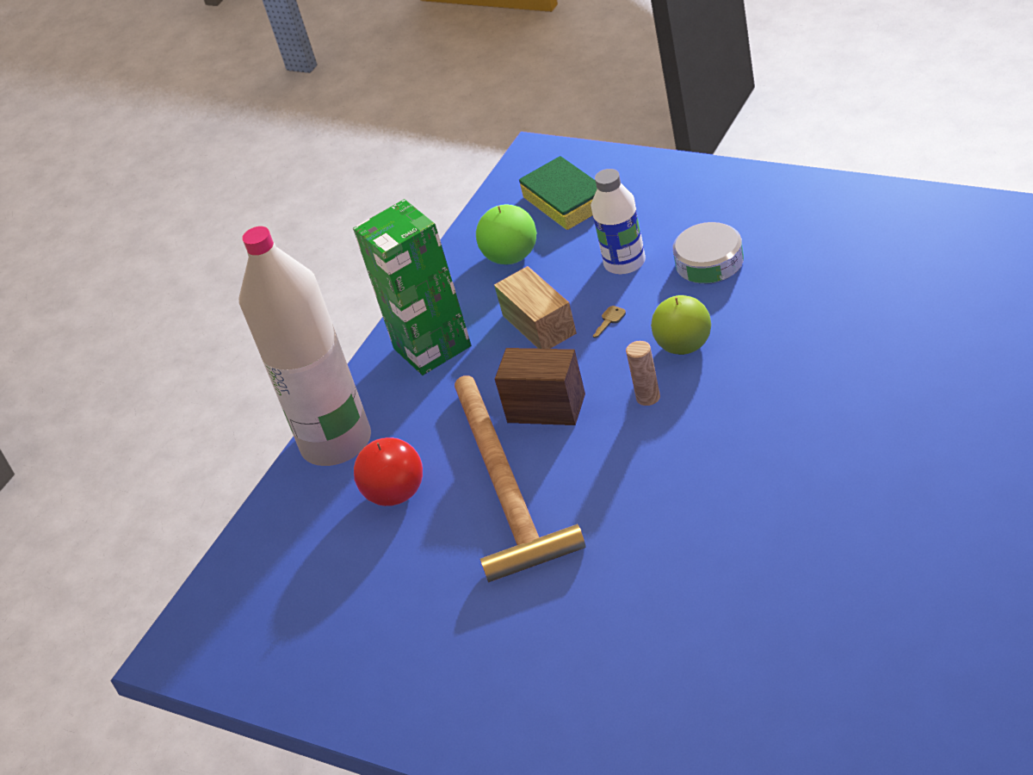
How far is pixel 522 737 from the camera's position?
1.66 meters

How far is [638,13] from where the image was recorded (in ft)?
13.20

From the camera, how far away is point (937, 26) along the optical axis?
146.98 inches

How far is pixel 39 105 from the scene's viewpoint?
14.053ft

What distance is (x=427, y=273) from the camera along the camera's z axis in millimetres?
1996

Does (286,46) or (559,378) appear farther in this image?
(286,46)

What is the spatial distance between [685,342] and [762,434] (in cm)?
15.3

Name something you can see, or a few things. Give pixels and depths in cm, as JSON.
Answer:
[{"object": "can", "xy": [708, 252], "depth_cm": 207.7}, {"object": "cylinder", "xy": [643, 373], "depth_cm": 191.9}]

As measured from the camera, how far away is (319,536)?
1.91 meters

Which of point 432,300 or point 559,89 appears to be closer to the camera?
point 432,300

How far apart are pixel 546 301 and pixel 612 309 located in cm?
9.0

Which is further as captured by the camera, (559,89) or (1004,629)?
(559,89)

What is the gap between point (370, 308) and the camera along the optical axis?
11.208 feet

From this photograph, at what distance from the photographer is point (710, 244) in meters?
2.09

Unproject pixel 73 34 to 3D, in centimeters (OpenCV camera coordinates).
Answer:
(-117.4, -93.5, 452.0)

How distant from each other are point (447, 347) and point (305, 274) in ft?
0.89

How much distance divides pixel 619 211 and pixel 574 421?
11.33 inches

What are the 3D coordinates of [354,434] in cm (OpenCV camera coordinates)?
(-18.8, 5.4, 197.7)
